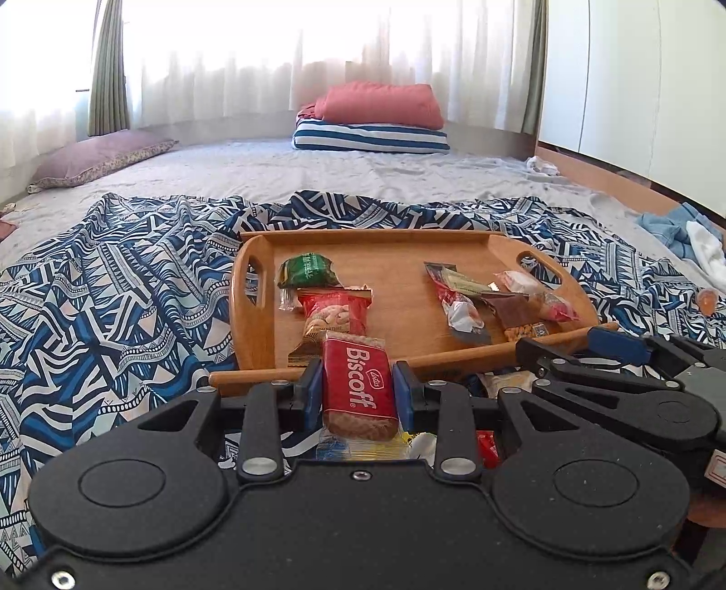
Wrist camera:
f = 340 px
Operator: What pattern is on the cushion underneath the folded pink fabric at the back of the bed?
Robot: Stripes
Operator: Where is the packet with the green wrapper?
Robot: The green packet is on the left side of the wooden tray.
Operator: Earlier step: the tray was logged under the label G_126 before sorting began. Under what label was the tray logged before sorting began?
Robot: The tray was logged under the label G_126.
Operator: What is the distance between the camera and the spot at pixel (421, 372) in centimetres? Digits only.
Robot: 23
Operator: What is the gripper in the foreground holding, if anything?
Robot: It is holding a red Biscoff pack between its jaws.
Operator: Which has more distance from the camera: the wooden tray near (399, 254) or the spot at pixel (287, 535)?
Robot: wooden tray near (399, 254)
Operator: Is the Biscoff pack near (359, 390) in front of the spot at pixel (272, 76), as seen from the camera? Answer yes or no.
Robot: Yes
